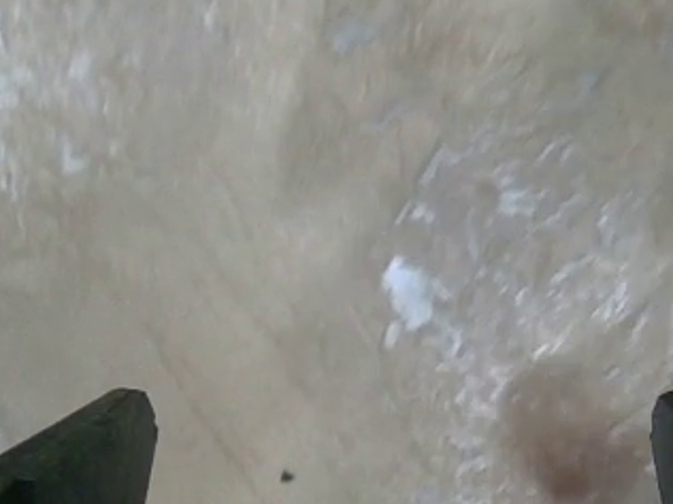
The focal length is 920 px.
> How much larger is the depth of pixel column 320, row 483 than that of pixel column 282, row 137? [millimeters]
Pixel column 320, row 483 sits deeper in the scene than pixel column 282, row 137, by 45 mm.
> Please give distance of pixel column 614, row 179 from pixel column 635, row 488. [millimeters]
Between pixel column 614, row 179 and pixel column 635, row 488, the distance is 74 mm.
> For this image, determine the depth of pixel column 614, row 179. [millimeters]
As far as I can tell, pixel column 614, row 179 is 157 mm from the camera.
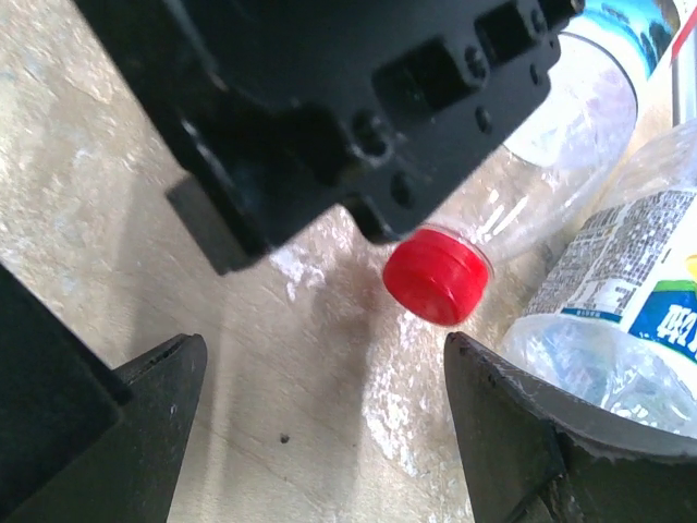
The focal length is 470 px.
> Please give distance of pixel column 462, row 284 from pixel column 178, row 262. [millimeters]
Between pixel column 462, row 284 and pixel column 178, row 262, the distance is 93 mm.
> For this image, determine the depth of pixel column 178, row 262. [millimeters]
As far as I can tell, pixel column 178, row 262 is 157 mm from the camera.
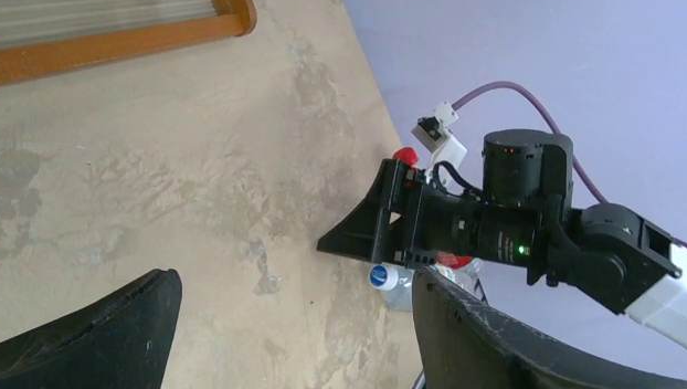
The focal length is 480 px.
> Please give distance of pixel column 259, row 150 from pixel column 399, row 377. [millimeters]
Between pixel column 259, row 150 and pixel column 399, row 377, the distance is 339 mm.
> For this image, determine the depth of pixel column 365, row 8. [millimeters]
As far as I can tell, pixel column 365, row 8 is 697 mm from the camera.
